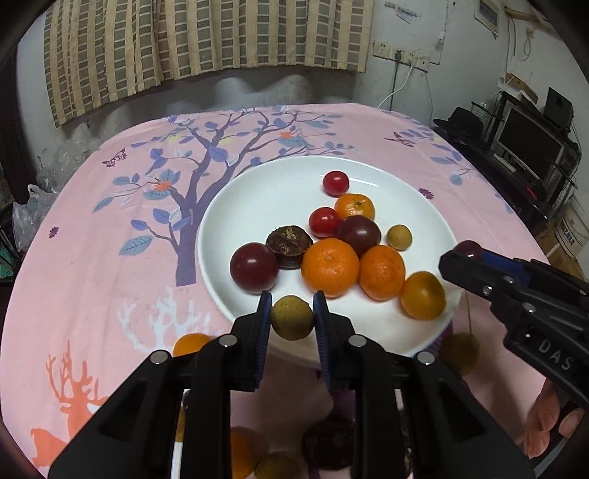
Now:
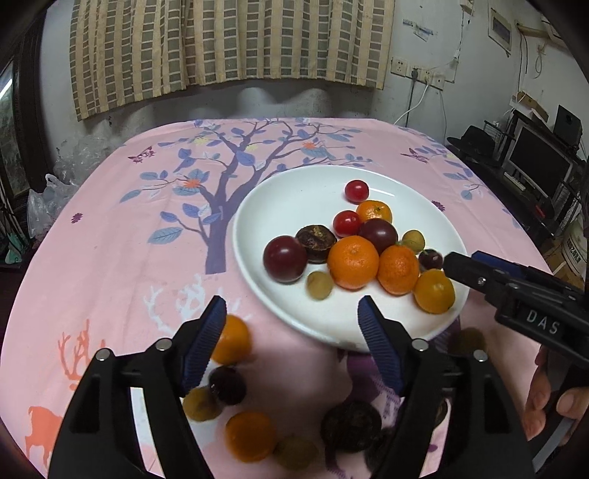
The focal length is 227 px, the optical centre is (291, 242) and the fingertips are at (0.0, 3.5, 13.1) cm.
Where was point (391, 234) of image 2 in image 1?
[373, 232]
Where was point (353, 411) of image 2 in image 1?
[334, 429]
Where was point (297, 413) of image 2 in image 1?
[276, 433]
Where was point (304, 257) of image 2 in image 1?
[275, 265]
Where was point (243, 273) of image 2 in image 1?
[207, 287]
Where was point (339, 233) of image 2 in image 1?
[315, 233]
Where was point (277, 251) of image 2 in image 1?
[243, 261]
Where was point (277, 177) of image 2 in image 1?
[248, 173]
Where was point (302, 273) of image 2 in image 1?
[274, 282]
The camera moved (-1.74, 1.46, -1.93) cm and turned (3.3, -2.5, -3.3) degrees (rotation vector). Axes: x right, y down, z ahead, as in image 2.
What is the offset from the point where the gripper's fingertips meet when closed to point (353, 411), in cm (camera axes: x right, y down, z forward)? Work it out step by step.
In image 1: (334, 429)
Lens distortion: too large to triangulate
Estimated depth ≈ 11.6 cm
Right of the camera ≈ 4.1 cm
Down from the camera ≈ 11.2 cm
Offset = (right, down, depth) - fingertips = (4.1, 11.2, 11.6) - (0.0, 3.5, 13.1) = (4.1, 7.7, -1.5) cm
Would the fingertips close on that exact spot? no
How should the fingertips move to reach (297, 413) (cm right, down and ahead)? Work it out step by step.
In image 1: (276, 433)
Lens distortion: too large to triangulate
Estimated depth ≈ 12.8 cm
Right of the camera ≈ 0.4 cm
Down from the camera ≈ 12.2 cm
Offset = (right, down, depth) - fingertips = (0.4, 12.2, 12.8) - (0.0, 3.5, 13.1) = (0.4, 8.7, -0.3) cm
Would the fingertips close on that exact spot? no
